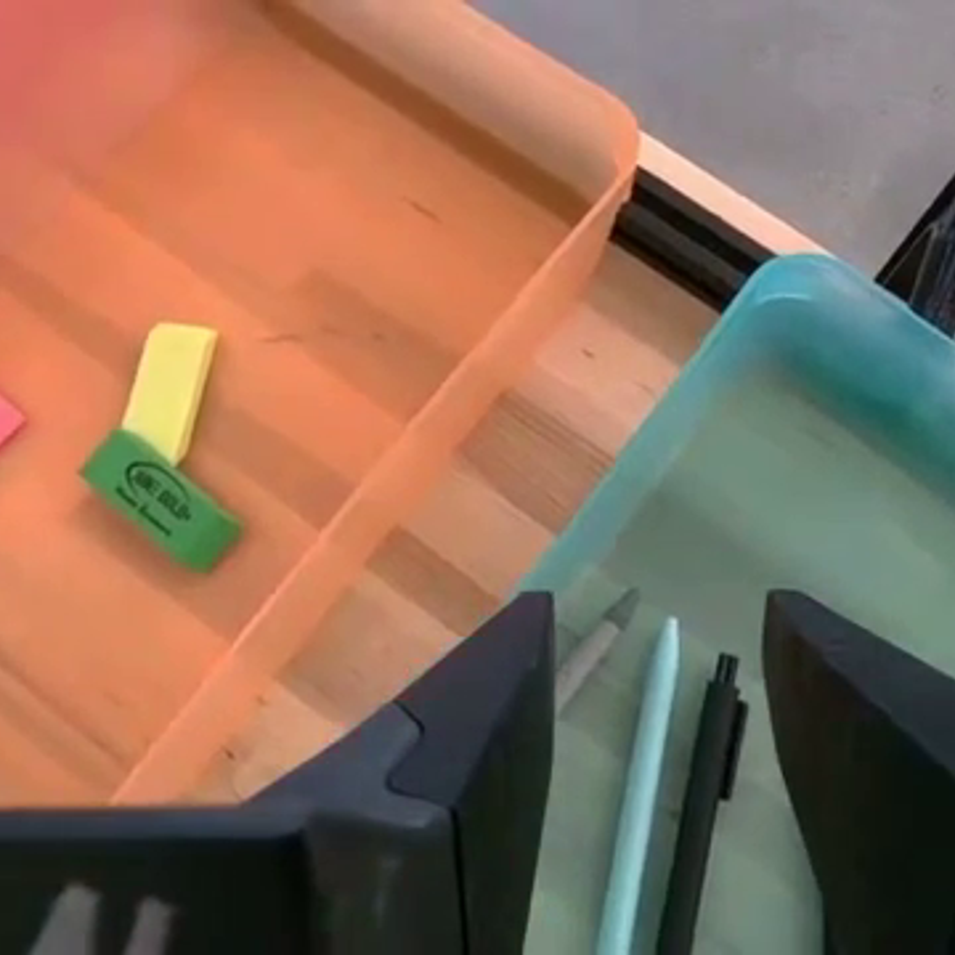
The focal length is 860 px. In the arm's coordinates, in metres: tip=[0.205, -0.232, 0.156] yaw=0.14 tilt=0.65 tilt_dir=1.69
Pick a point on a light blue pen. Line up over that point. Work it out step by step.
Light blue pen: pixel (664, 664)
Spot straight below the gripper: (614, 692)
Offset right in the image ~ 0.015 m
Offset up in the image ~ 0.008 m
Image right, in the arm's axes = (cos(yaw), sin(yaw)) = (cos(0.14), sin(0.14)) = (0.990, 0.140)
Image up, in the arm's axes = (-sin(yaw), cos(yaw)) = (-0.140, 0.990)
Move = offset right * image right + offset up * image up = 0.015 * (0.990, 0.140) + 0.008 * (-0.140, 0.990) = (0.014, 0.010) m
Target = tip + move = (0.205, -0.232) + (0.014, 0.010) = (0.219, -0.222) m
Length of the move = sqrt(0.014**2 + 0.010**2) = 0.017 m
Lined up before the move (within 0.02 m)? 0.017 < 0.02, so yes
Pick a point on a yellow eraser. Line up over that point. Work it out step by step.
Yellow eraser: pixel (163, 407)
Spot straight below the gripper: (614, 692)
Offset right in the image ~ -0.146 m
Offset up in the image ~ 0.087 m
Image right, in the arm's axes = (cos(yaw), sin(yaw)) = (cos(0.14), sin(0.14)) = (0.990, 0.140)
Image up, in the arm's axes = (-sin(yaw), cos(yaw)) = (-0.140, 0.990)
Move = offset right * image right + offset up * image up = -0.146 * (0.990, 0.140) + 0.087 * (-0.140, 0.990) = (-0.157, 0.066) m
Target = tip + move = (0.205, -0.232) + (-0.157, 0.066) = (0.048, -0.166) m
Length of the move = sqrt((-0.157)**2 + 0.066**2) = 0.170 m
Lined up before the move (within 0.02 m)? 0.170 >= 0.02, so no
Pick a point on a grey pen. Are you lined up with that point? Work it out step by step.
Grey pen: pixel (592, 648)
Spot straight below the gripper: (614, 692)
Offset right in the image ~ -0.006 m
Offset up in the image ~ 0.013 m
Image right, in the arm's axes = (cos(yaw), sin(yaw)) = (cos(0.14), sin(0.14)) = (0.990, 0.140)
Image up, in the arm's axes = (-sin(yaw), cos(yaw)) = (-0.140, 0.990)
Move = offset right * image right + offset up * image up = -0.006 * (0.990, 0.140) + 0.013 * (-0.140, 0.990) = (-0.008, 0.012) m
Target = tip + move = (0.205, -0.232) + (-0.008, 0.012) = (0.197, -0.220) m
Length of the move = sqrt((-0.008)**2 + 0.012**2) = 0.014 m
Lined up (within 0.02 m)? 0.014 < 0.02, so yes
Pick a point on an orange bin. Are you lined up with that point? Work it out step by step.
Orange bin: pixel (311, 173)
Spot straight below the gripper: (614, 692)
Offset right in the image ~ -0.109 m
Offset up in the image ~ 0.179 m
Image right, in the arm's axes = (cos(yaw), sin(yaw)) = (cos(0.14), sin(0.14)) = (0.990, 0.140)
Image up, in the arm's axes = (-sin(yaw), cos(yaw)) = (-0.140, 0.990)
Move = offset right * image right + offset up * image up = -0.109 * (0.990, 0.140) + 0.179 * (-0.140, 0.990) = (-0.133, 0.162) m
Target = tip + move = (0.205, -0.232) + (-0.133, 0.162) = (0.072, -0.070) m
Length of the move = sqrt((-0.133)**2 + 0.162**2) = 0.210 m
Lined up (within 0.02 m)? 0.210 >= 0.02, so no
